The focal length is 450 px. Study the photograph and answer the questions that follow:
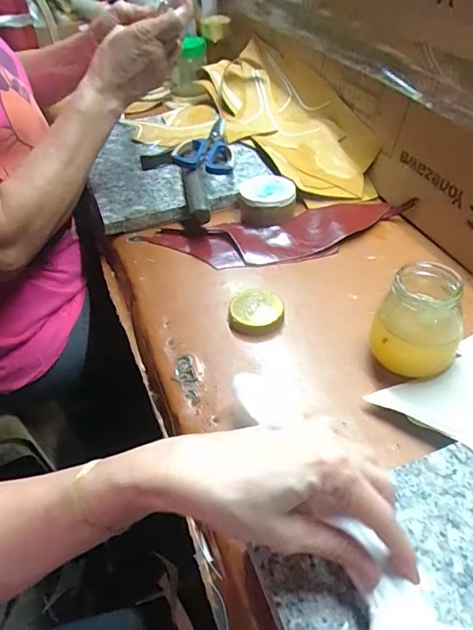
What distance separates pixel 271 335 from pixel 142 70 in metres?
0.301

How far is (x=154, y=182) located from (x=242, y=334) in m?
0.273

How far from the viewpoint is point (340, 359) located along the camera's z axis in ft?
1.372

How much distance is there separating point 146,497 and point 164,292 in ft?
0.947

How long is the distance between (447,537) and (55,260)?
523mm

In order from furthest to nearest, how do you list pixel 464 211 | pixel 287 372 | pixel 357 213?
pixel 357 213
pixel 464 211
pixel 287 372

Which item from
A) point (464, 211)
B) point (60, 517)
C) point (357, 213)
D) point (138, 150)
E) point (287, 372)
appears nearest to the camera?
point (60, 517)

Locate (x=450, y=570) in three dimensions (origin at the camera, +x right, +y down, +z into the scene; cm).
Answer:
(12.9, 15.4, 27.3)

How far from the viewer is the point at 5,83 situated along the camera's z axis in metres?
0.489

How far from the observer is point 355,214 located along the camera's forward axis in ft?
1.821

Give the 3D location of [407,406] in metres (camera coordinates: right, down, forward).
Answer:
(0.138, 0.074, 0.365)

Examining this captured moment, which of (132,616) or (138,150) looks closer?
(132,616)

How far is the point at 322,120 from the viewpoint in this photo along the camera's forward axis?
2.133 feet

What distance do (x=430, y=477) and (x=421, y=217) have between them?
1.062 ft

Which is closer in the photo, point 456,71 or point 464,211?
point 456,71

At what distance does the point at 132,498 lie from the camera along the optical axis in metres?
0.242

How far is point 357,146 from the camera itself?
61.3 cm

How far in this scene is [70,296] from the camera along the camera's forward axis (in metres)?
0.609

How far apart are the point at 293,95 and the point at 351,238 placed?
326mm

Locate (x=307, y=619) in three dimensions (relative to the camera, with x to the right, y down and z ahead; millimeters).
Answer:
(40, 173, 258)

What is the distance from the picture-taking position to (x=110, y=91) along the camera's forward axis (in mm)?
482

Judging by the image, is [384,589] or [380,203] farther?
[380,203]

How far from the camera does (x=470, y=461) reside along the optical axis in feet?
1.054
